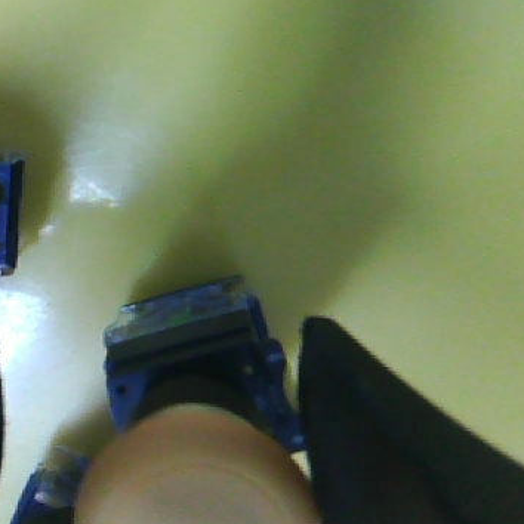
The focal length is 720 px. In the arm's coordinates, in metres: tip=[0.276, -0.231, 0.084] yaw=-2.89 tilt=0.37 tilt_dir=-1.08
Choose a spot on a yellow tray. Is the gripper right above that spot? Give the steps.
Yellow tray: at (314, 70)
Going straight down, the gripper lands at: (160, 378)
Error right in the picture ≈ 0.034 m
Error up in the picture ≈ 0.057 m
Picture right, in the arm's axes = (cos(yaw), sin(yaw)) = (cos(-2.89), sin(-2.89)) = (-0.969, -0.249)
Picture up, in the arm's axes = (-sin(yaw), cos(yaw)) = (0.249, -0.969)
Move = error right × picture right + error up × picture up = 0.034 × (-0.969, -0.249) + 0.057 × (0.249, -0.969) = (-0.019, -0.064) m
Target = tip + move = (0.276, -0.231) + (-0.019, -0.064) = (0.257, -0.295) m
Distance to move = √((-0.019)² + (-0.064)²) = 0.067 m
Lined up (within 0.02 m)? 0.067 ≥ 0.02, so no
